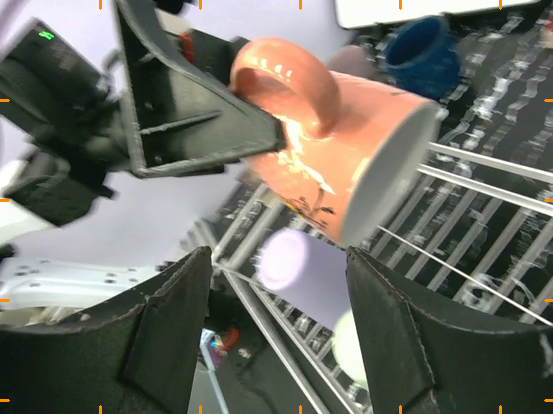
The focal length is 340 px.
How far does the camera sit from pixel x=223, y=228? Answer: The z-distance from the camera to pixel x=223, y=228 is 28.7 inches.
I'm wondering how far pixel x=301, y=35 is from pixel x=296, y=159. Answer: Measured in 3D, the distance from pixel x=296, y=159 to pixel x=301, y=35 is 26.6 inches.
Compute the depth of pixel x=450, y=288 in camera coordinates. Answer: Along the camera's viewing axis, pixel x=450, y=288 is 14.3 inches out.
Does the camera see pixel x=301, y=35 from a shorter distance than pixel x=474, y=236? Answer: No
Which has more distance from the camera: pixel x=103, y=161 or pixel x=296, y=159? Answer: Of pixel x=296, y=159 and pixel x=103, y=161, the one sitting further away is pixel x=103, y=161.
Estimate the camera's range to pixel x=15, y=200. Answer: The range from the camera to pixel x=15, y=200 is 11.3 inches.
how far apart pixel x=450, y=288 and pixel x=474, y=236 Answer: Straight-line distance, pixel x=450, y=288 to pixel x=474, y=236: 2.5 inches.
